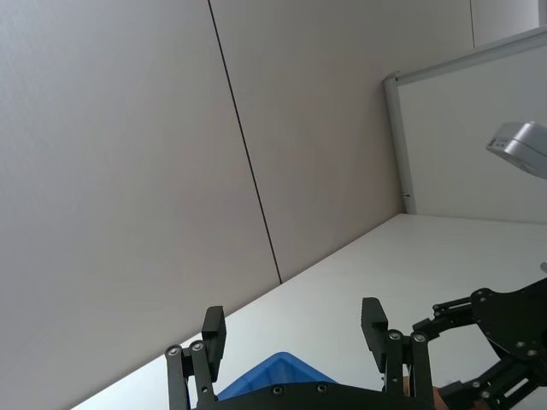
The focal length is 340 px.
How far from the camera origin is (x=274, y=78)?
2.040ft

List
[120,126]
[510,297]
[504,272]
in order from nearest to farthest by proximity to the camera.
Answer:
[510,297], [120,126], [504,272]

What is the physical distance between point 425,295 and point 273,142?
14.42 inches

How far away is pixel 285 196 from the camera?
661 millimetres

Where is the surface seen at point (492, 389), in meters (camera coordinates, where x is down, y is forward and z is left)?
(0.124, 0.219, -0.143)

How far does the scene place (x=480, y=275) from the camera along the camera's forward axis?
52.9 cm

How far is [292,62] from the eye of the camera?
641mm

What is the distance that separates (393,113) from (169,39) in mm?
524

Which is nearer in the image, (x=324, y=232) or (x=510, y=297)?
(x=510, y=297)

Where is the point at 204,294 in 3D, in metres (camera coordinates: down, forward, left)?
(0.161, 0.572, 0.120)

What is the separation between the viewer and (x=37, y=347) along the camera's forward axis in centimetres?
43.0

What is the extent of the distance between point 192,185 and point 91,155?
0.503 ft

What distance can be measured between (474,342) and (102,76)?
595 mm

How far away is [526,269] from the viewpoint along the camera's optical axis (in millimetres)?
515

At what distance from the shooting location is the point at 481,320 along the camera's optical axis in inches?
10.38

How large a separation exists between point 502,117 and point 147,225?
664mm

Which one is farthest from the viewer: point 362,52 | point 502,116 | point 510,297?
point 362,52

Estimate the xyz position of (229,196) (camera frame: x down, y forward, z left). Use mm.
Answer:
(-7, 590, 79)

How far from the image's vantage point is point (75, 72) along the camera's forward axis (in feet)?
1.446

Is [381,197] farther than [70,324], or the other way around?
[381,197]

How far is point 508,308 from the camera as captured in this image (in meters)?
0.259

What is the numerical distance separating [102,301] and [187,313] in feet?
0.447

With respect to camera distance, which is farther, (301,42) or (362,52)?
(362,52)
